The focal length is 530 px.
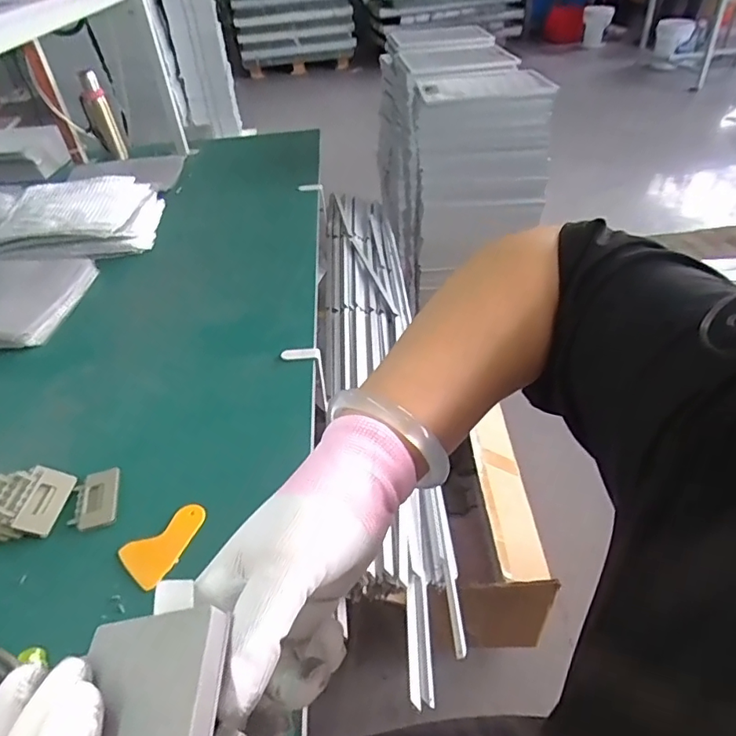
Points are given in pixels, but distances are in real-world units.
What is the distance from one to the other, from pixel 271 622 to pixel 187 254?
1139mm

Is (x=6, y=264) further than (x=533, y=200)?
No

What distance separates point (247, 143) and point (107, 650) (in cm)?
170.1

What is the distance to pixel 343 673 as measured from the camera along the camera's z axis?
1.147 metres

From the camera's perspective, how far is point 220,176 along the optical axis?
1.550 meters

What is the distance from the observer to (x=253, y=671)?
195 mm

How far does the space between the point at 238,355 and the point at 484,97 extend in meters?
0.960

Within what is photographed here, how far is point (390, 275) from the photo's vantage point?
4.314 feet

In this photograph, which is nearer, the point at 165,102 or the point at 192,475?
the point at 192,475

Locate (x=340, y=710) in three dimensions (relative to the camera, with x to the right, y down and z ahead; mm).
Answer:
(-58, 715, 1105)

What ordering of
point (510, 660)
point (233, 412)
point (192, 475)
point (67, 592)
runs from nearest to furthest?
1. point (67, 592)
2. point (192, 475)
3. point (233, 412)
4. point (510, 660)

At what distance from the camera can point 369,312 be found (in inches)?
45.06

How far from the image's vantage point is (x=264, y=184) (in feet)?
4.874

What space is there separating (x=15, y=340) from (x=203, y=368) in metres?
0.338

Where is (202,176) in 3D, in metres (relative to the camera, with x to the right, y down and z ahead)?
(-0.477, -0.549, 1.522)

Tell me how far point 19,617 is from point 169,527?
0.167 meters

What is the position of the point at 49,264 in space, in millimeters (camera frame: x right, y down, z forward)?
(-665, -215, 1104)

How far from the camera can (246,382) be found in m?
0.819

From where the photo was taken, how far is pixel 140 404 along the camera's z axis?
0.814 m

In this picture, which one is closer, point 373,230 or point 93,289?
point 93,289

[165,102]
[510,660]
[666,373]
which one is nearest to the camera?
[666,373]

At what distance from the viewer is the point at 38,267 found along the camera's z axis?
108.9cm

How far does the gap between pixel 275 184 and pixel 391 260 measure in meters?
0.404
